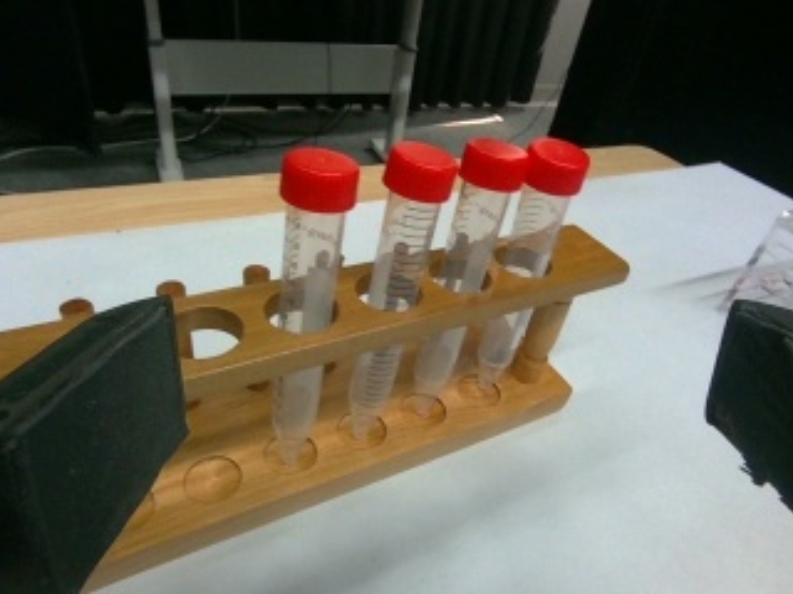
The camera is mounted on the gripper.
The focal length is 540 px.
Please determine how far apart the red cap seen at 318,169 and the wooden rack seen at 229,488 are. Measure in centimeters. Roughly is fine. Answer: It's about 12 centimeters.
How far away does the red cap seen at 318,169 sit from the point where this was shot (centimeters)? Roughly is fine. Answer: About 14 centimeters from the camera.
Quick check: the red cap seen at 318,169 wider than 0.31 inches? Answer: Yes.
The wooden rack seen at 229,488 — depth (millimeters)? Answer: Roughly 194 millimeters.
